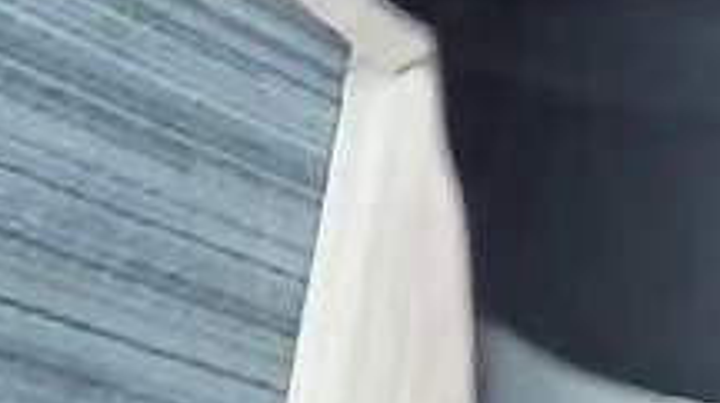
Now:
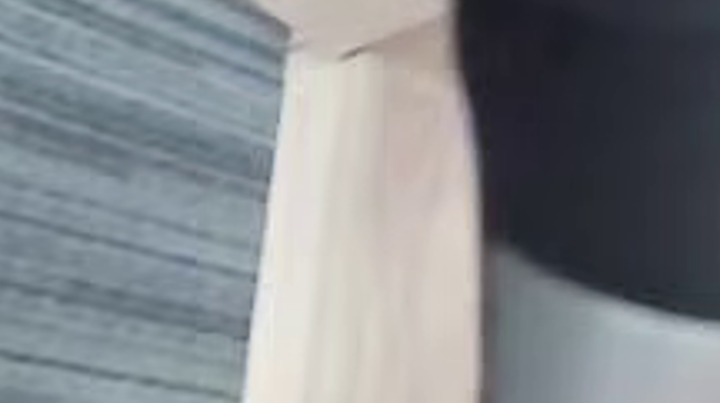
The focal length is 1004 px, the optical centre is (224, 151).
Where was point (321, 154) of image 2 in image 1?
[375, 162]
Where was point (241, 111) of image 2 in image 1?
[297, 121]
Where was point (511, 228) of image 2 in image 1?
on the gripper
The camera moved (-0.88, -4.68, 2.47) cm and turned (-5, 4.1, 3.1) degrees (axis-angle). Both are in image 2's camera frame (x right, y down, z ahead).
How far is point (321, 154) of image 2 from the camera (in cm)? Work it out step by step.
In image 1: (375, 162)
Lens distortion: small
Without the rotation = (375, 162) rotated by (5, -4.1, -3.1) degrees = (301, 68)
Parallax in y = 68 - 154 = -86 px
Pixels from centre = 68 - 151 = -83 px
Depth = (focal length · move down - pixels from centre · move ahead) / parallax = (1004 · (-4.68) - (-83) · 2.47) / (-86) = (-4698.72 - (-205.01)) / (-86) = -4493.71 / (-86) = 52.3 cm
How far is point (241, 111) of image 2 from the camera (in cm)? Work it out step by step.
In image 1: (297, 121)
Lens distortion: small
Without the rotation = (297, 121) rotated by (5, -4.1, -3.1) degrees = (221, 31)
Parallax in y = 31 - 111 = -80 px
Pixels from centre = 31 - 151 = -120 px
Depth = (focal length · move down - pixels from centre · move ahead) / parallax = (1004 · (-4.68) - (-120) · 2.47) / (-80) = (-4698.72 - (-296.4)) / (-80) = -4402.32 / (-80) = 55.0 cm
